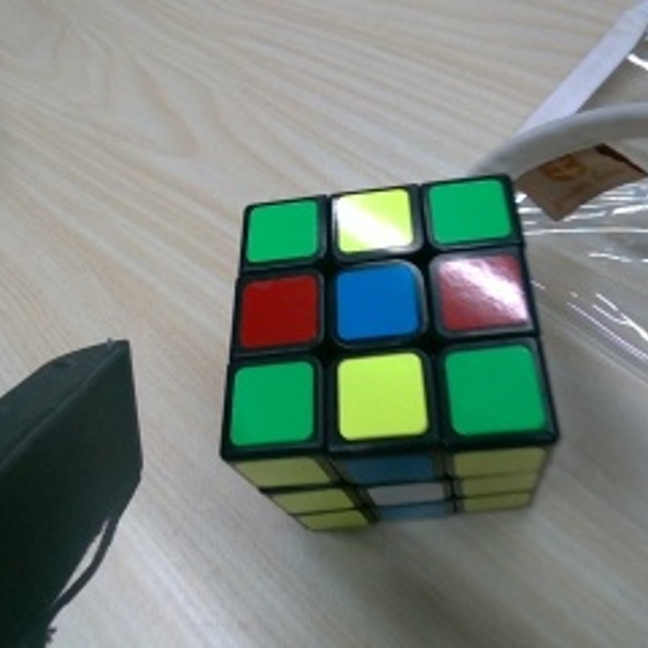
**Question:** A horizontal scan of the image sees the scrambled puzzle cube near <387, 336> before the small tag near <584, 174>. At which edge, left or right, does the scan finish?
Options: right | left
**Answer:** right

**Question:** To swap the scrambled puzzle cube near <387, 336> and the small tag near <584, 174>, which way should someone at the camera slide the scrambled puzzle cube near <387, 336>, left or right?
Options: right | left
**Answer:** right

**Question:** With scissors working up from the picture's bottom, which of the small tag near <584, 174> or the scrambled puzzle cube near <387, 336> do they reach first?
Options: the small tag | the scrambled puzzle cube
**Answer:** the scrambled puzzle cube

